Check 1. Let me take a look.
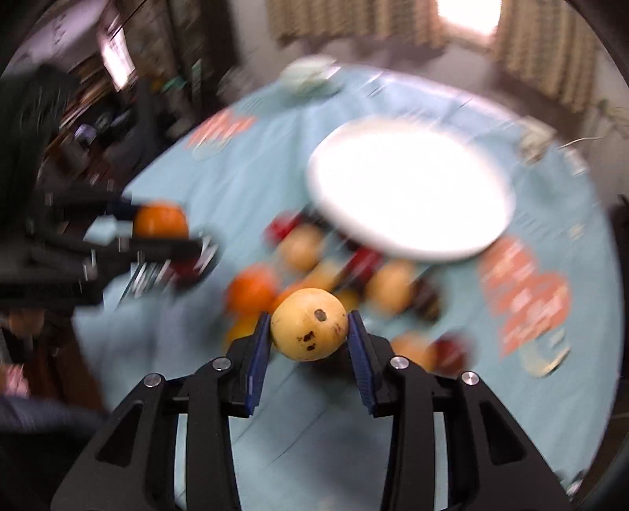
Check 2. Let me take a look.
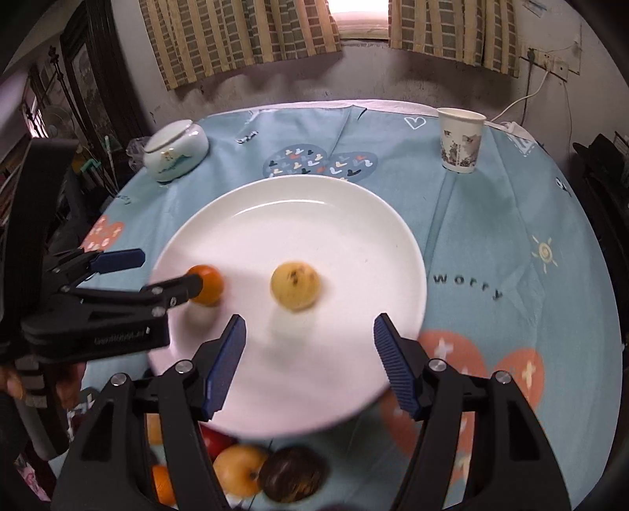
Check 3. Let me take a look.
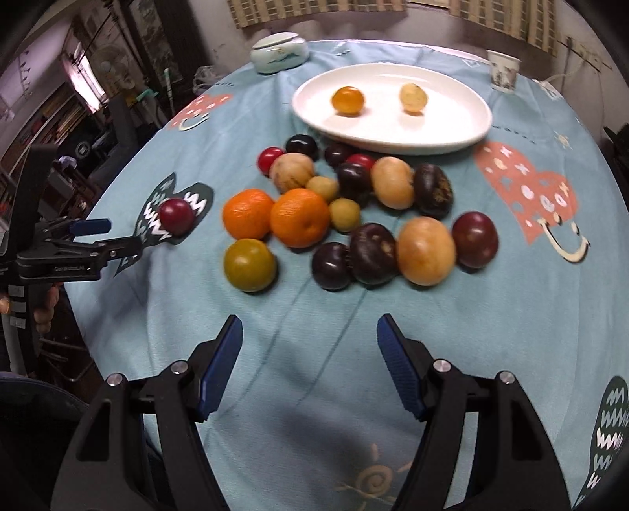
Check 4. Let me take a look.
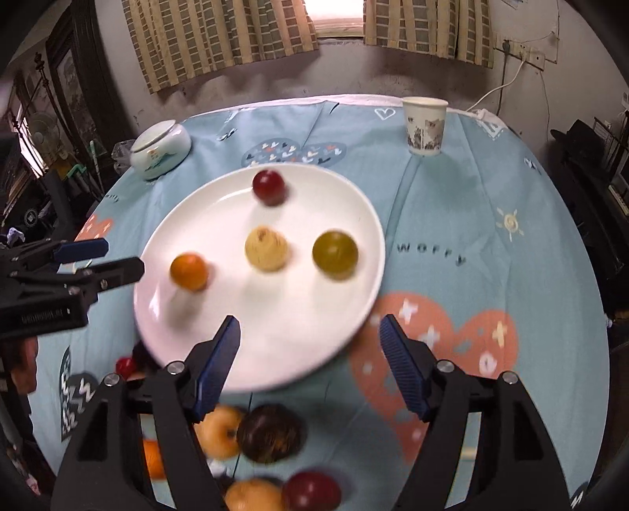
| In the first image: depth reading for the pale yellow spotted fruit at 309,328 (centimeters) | 10 |
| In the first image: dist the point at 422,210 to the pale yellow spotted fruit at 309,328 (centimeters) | 21 |
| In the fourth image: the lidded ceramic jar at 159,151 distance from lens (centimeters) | 35 |
